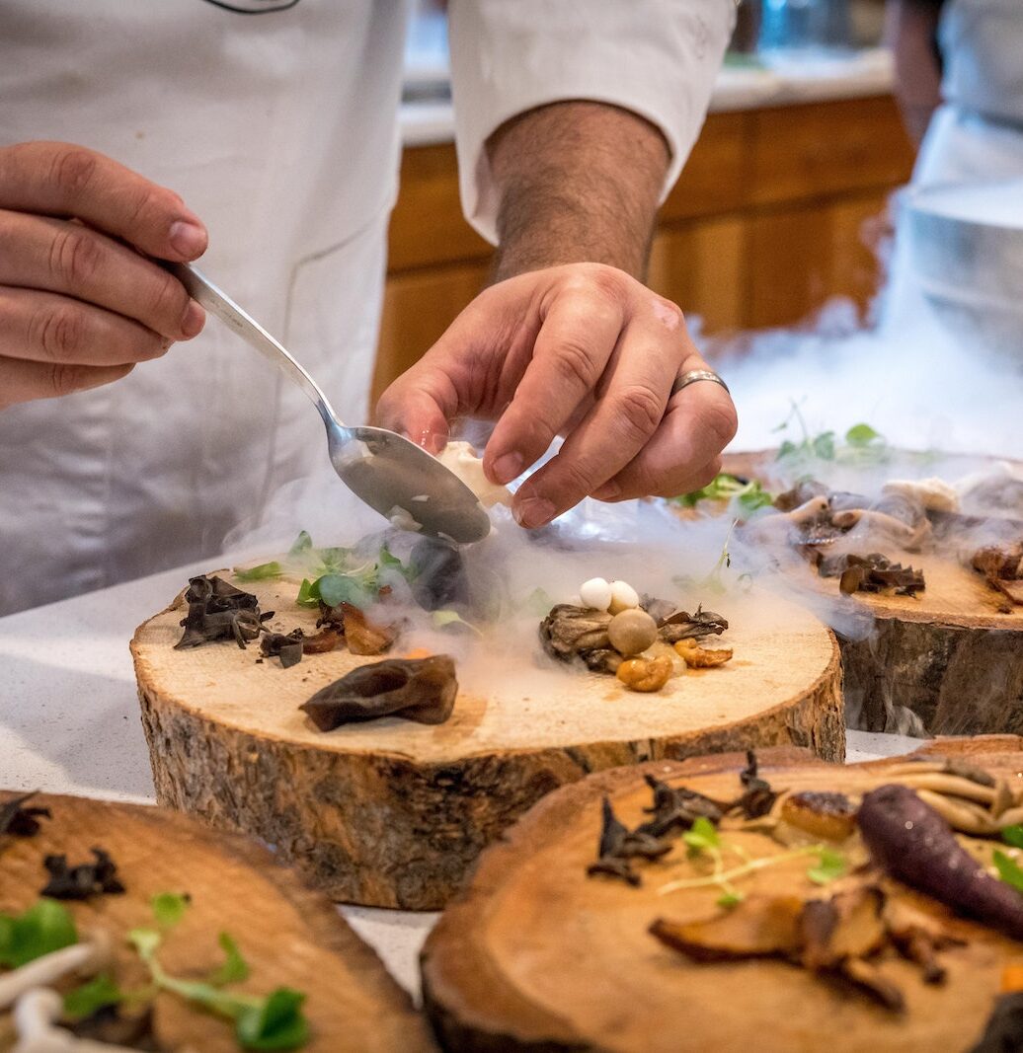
Operator: What distance separates the silver spoon near (360, 446) from the spot at (460, 818)?
A) 0.45 m
B) 0.31 m
C) 0.21 m
Robot: C) 0.21 m
Operator: What distance separates the sliced brown vegetable near (388, 693) from the microgreen sprout near (749, 864)?
A) 0.05 m
B) 0.09 m
C) 0.32 m
D) 0.17 m
Robot: D) 0.17 m
Operator: What distance separates the plated food arrangement near (447, 704) from the spot at (250, 43)?
A) 0.45 m
B) 0.25 m
C) 0.81 m
D) 1.45 m
Robot: A) 0.45 m
Operator: What distance separates the spot at (305, 207) from the spot at (286, 409)?
A) 0.12 m
B) 0.24 m
C) 0.06 m
D) 0.48 m
Robot: A) 0.12 m
